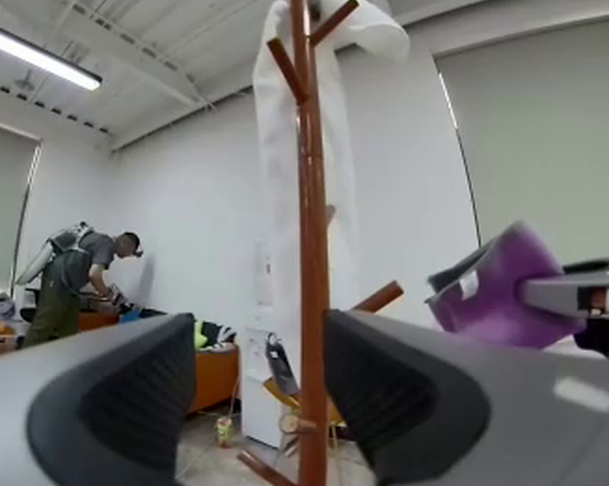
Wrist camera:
Estimate how far the spot at (144,237) lies from the pole @ (311,323) in the physical scene. In m, please. Tell me briefly.
It's about 2.97 m.
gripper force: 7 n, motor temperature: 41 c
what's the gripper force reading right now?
the gripper force is reading 7 n.
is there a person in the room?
yes, there's someone bending over on the left side.
camera to the pole @ (311,323) distance pls
In m, please. Tell me briefly.
It's 0.31 m away.
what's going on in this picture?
a gripper is held up close to a brown wooden coat rack with something white hanging on it, while someone leans over in the background of a white-walled room.
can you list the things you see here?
wooden coat rack, white cloth, gripper jaws, purple item, person, ceiling light
